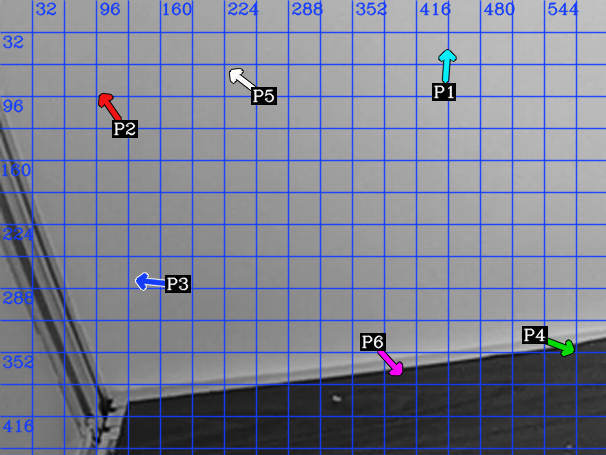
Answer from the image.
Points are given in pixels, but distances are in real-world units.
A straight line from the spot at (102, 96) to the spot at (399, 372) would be 35.6 centimeters long.
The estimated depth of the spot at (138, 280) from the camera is 60.2 centimeters.
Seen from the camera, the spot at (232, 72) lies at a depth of 52.9 centimeters.
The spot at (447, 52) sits 52.2 centimeters from the camera.
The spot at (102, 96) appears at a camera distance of 53.3 centimeters.
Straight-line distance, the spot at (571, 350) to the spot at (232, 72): 38.9 centimeters.
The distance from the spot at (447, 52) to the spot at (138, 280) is 33.6 centimeters.
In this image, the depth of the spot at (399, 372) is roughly 60.0 centimeters.
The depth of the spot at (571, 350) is 58.7 centimeters.
